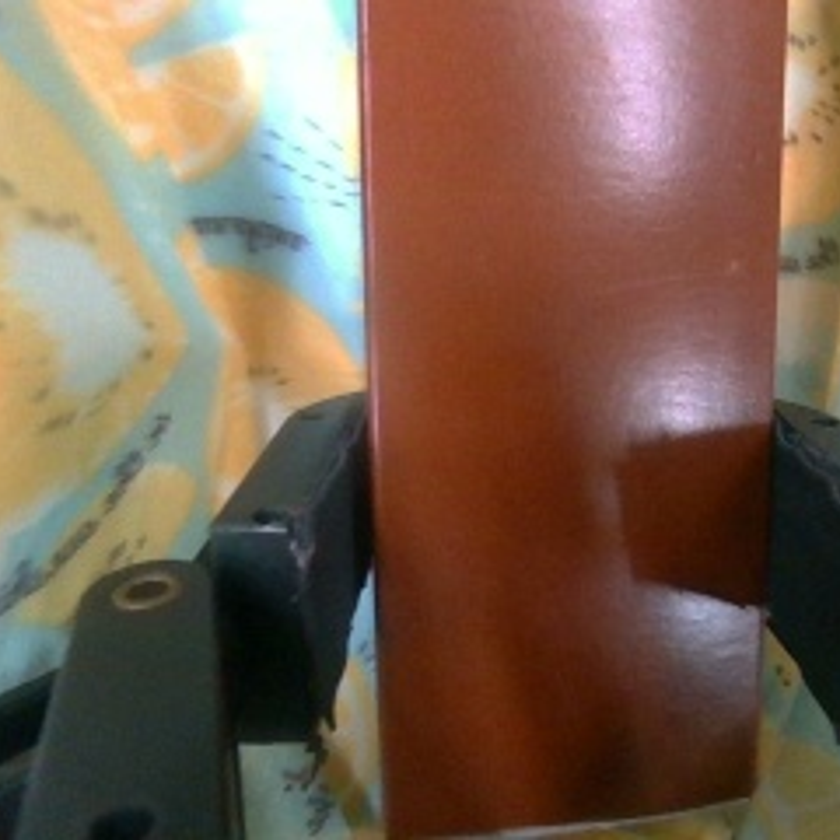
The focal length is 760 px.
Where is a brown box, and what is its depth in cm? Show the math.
Pixel: (565, 351)
Opposite edges: (372, 420), (768, 420)
Span in the image = 768 - 372 = 396 px
True span: about 4.6 cm
Depth = focal length * true span / span in the image = 760 * 4.6 / 396 = 8.8 cm
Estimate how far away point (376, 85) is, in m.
0.082
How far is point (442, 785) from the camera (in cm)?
8.8
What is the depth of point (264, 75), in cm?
12.5
